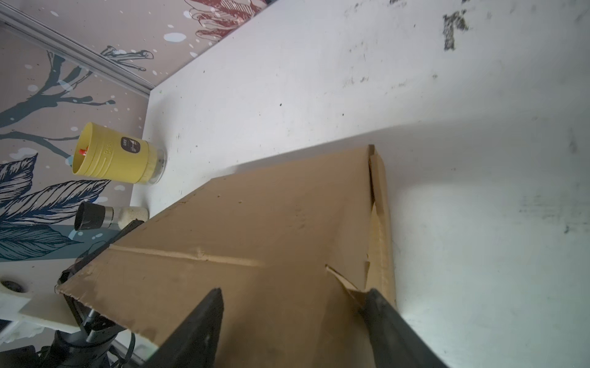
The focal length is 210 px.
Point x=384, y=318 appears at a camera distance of 7.5 cm.
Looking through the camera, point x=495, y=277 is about 18.6 cm away.
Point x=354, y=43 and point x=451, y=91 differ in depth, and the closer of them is point x=451, y=91.
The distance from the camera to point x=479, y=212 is 20.0 cm.
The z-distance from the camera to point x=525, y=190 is 18.6 cm.
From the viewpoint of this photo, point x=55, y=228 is 55.1 cm away.
